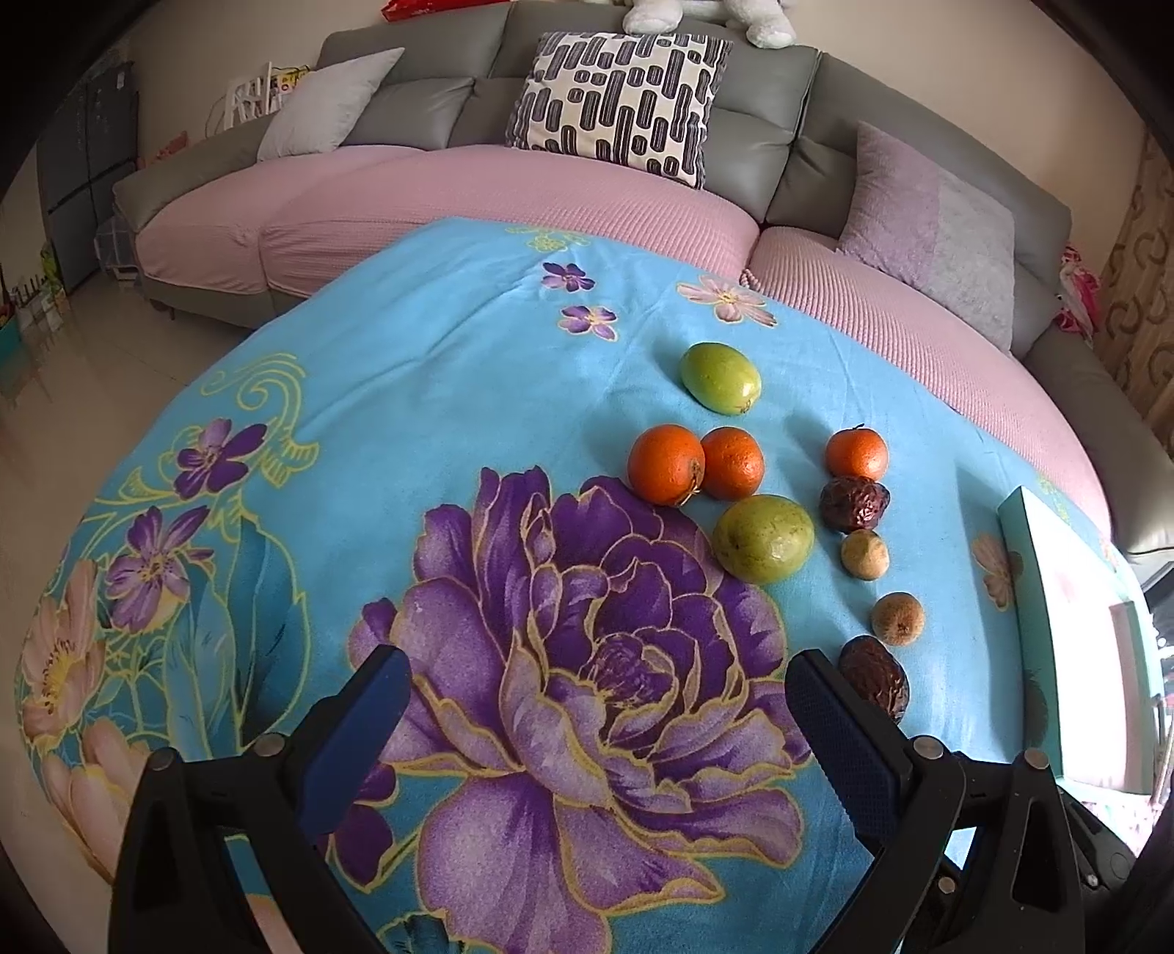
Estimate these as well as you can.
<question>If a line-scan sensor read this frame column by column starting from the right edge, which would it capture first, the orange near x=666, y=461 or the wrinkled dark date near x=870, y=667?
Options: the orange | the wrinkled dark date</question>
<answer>the wrinkled dark date</answer>
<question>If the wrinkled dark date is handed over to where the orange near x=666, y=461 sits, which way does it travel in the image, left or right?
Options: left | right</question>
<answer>left</answer>
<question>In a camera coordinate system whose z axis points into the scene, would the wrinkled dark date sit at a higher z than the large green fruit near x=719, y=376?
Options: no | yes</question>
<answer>no</answer>
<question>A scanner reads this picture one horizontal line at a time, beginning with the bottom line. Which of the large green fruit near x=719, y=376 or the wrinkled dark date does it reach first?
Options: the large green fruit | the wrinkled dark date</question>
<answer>the wrinkled dark date</answer>
